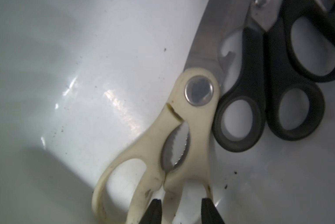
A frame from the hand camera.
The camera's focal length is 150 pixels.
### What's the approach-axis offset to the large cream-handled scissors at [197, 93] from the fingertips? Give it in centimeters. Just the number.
2.3

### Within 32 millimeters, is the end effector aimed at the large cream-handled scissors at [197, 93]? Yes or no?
no

